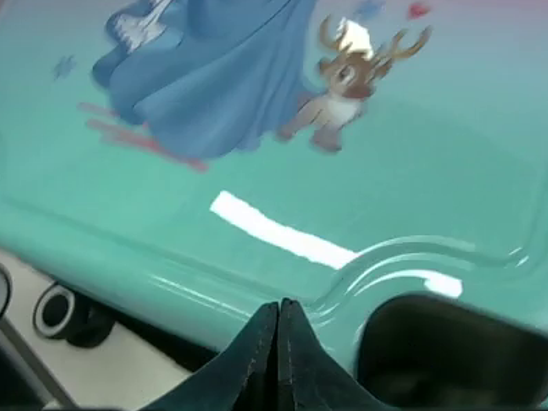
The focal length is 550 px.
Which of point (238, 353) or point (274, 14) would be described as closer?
point (238, 353)

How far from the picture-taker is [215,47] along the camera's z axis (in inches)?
11.90

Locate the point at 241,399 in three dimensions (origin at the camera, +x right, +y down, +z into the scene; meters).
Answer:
(-0.005, 0.029, 0.081)

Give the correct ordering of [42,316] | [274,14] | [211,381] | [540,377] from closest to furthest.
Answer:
[211,381] → [540,377] → [274,14] → [42,316]

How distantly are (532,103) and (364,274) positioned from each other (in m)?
0.10

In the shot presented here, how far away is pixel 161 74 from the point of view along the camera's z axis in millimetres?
309

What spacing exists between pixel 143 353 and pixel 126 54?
0.892 ft

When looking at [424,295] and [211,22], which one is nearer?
[424,295]

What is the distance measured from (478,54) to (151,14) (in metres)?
0.19

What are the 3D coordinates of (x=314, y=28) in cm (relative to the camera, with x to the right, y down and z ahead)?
(2.1, -9.0, 28.4)

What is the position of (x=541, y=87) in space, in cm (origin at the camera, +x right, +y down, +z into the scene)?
(11.5, -5.0, 23.1)

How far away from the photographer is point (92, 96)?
321mm

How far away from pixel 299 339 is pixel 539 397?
0.477ft

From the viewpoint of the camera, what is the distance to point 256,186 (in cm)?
26.2

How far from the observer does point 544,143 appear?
0.727 ft

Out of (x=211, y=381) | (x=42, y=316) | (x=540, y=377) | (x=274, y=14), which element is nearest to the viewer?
(x=211, y=381)

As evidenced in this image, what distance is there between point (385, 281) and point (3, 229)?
21.3 centimetres

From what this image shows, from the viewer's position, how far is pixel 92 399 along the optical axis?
0.48m

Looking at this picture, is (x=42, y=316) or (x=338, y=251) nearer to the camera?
(x=338, y=251)

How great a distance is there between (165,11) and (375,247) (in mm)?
192

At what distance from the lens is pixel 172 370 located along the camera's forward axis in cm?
46.7

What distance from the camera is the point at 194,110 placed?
292 mm

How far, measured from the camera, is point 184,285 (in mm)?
256
